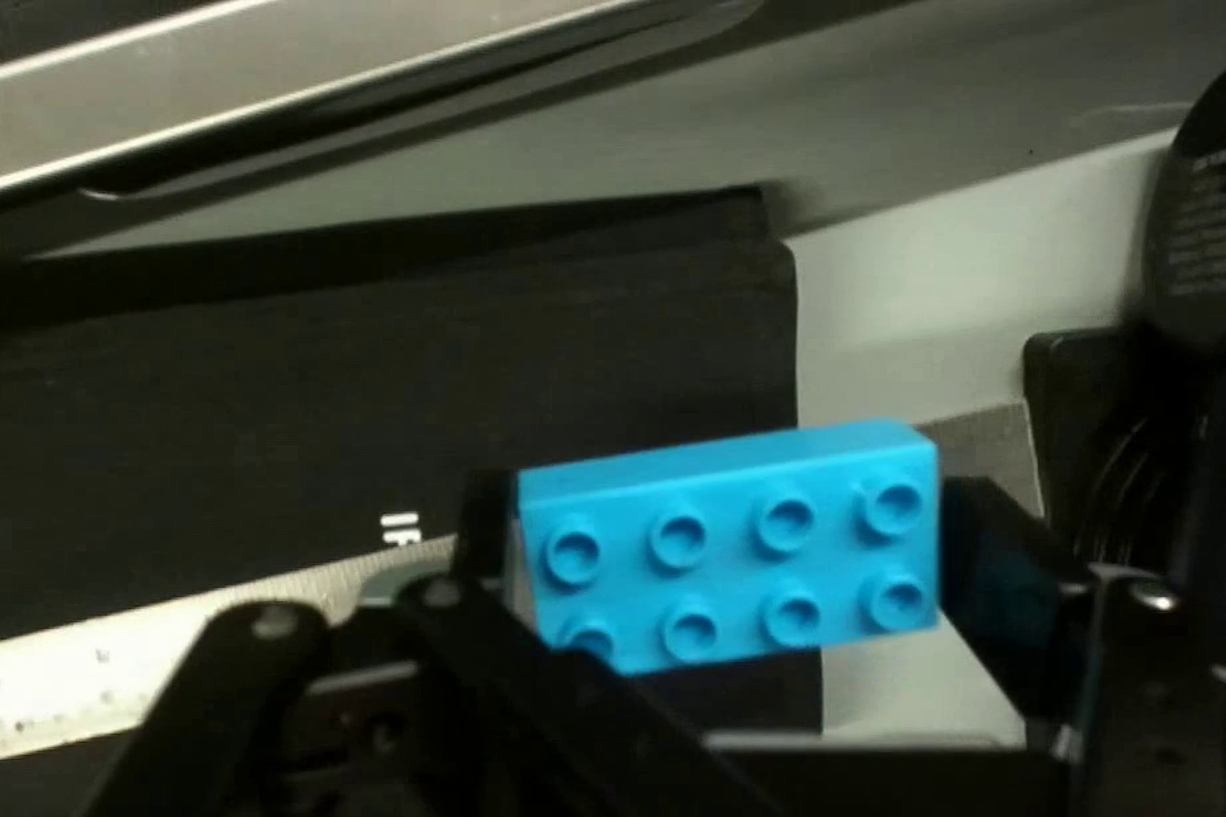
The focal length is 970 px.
What is the length of the blue block at its widest or tallest, whichever is longer in meters? 0.068 m
Depth-wise, which is further back, the black sleeve or the blue block? The black sleeve
Is the blue block's width under 0.06 m? (Y/N) Y
